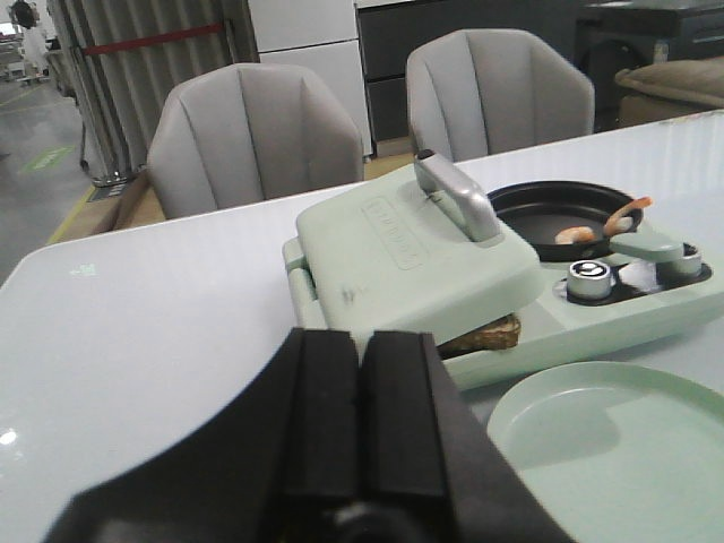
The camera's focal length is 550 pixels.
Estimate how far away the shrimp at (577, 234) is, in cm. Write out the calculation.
True size ~ 3.6 cm
Edges: (555, 237), (593, 232)
Size in pixels = sqrt((593 - 555)**2 + (237 - 232)**2) = 38 px
Depth = focal length * true size / size in pixels = 550 * 3.6 / 38 = 52.1 cm
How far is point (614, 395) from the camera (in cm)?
42.9
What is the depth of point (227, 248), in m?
0.784
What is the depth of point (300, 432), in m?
0.084
